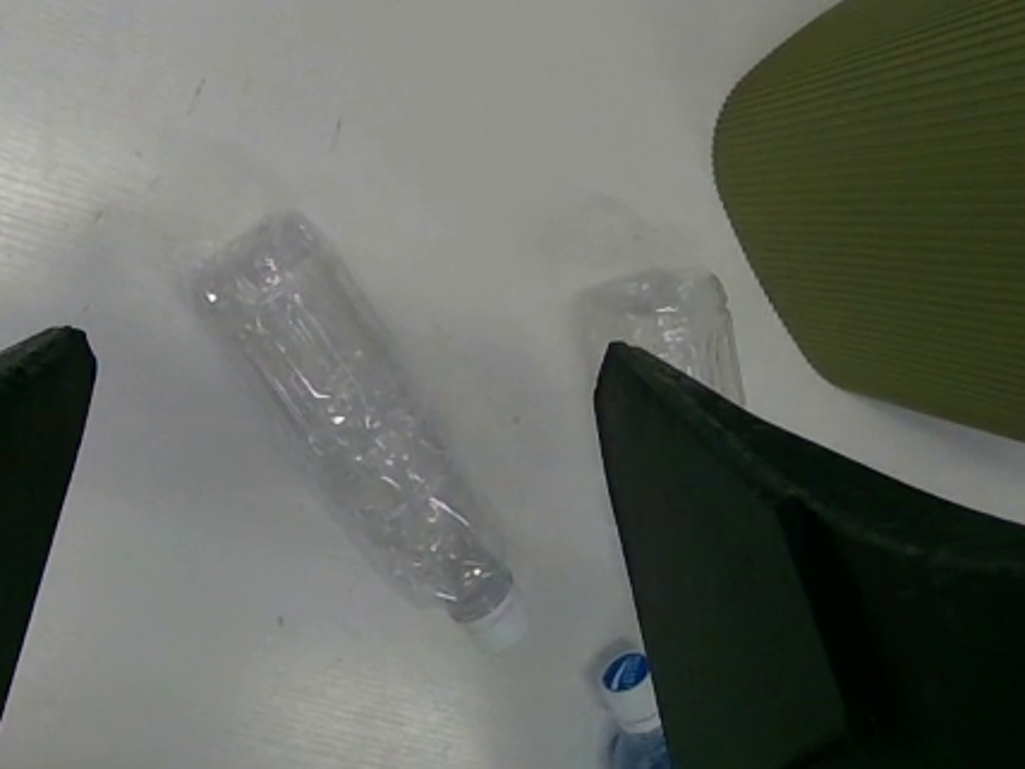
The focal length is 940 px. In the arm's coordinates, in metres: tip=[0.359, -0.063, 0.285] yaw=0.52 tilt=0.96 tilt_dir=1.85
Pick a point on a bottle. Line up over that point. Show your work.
Bottle: pixel (279, 298)
Where the gripper would land: (163, 310)
Error right in the picture ≈ 0.049 m
Error up in the picture ≈ 0.005 m
Picture right, in the arm's axes = (cos(yaw), sin(yaw)) = (cos(0.52), sin(0.52)) = (0.868, 0.497)
Picture up, in the arm's axes = (-sin(yaw), cos(yaw)) = (-0.497, 0.868)
Move = error right × picture right + error up × picture up = 0.049 × (0.868, 0.497) + 0.005 × (-0.497, 0.868) = (0.040, 0.029) m
Goal = tip + move = (0.359, -0.063) + (0.040, 0.029) = (0.399, -0.034) m
Length of the move = √(0.040² + 0.029²) = 0.049 m
Lined up to begin with (within 0.02 m)? 0.049 ≥ 0.02, so no
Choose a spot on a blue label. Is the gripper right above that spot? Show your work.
Blue label: pixel (626, 671)
Where the gripper would land: (163, 310)
Error right in the picture ≈ 0.228 m
Error up in the picture ≈ -0.179 m
Picture right, in the arm's axes = (cos(yaw), sin(yaw)) = (cos(0.52), sin(0.52)) = (0.868, 0.497)
Picture up, in the arm's axes = (-sin(yaw), cos(yaw)) = (-0.497, 0.868)
Move = error right × picture right + error up × picture up = 0.228 × (0.868, 0.497) + (-0.179) × (-0.497, 0.868) = (0.287, -0.042) m
Goal = tip + move = (0.359, -0.063) + (0.287, -0.042) = (0.646, -0.105) m
Length of the move = √(0.287² + (-0.042)²) = 0.290 m
Lined up (within 0.02 m)? 0.290 ≥ 0.02, so no
